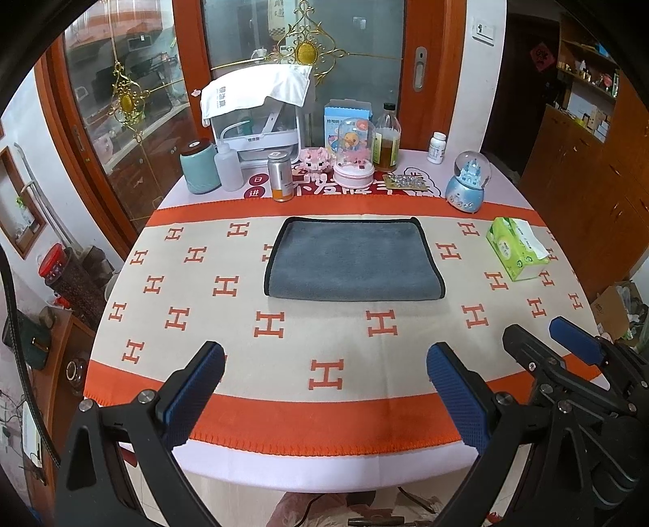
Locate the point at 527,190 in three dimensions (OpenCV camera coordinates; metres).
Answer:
(1.973, -0.810, 1.710)

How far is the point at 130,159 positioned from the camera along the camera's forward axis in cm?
77.6

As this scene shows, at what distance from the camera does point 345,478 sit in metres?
0.240

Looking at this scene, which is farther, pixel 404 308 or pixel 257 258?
pixel 257 258

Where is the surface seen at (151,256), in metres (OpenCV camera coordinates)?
(-0.399, -0.043, 0.481)

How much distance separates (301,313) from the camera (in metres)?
0.391

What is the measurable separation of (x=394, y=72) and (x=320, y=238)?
630mm

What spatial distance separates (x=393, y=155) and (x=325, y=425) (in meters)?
0.641

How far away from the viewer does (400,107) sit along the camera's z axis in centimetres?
66.4

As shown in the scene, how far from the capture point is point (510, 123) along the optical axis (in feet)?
6.335

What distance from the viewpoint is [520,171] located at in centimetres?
207.9

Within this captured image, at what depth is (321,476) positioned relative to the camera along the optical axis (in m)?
0.243

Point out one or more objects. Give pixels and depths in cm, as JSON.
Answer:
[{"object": "white dish rack", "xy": [259, 121], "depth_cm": 56.9}, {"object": "black hem", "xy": [429, 255], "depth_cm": 43.1}, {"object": "tablecloth", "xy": [325, 336], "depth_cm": 36.7}, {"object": "snow globe", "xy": [468, 186], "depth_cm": 49.3}, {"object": "green tissue box", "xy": [517, 252], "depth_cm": 38.9}]

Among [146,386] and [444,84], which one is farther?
[444,84]

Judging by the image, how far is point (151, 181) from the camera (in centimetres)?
89.6

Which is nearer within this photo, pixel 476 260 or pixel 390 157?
pixel 476 260

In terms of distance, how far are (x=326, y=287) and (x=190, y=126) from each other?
85.4 centimetres

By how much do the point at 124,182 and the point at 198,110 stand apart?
61.5 centimetres
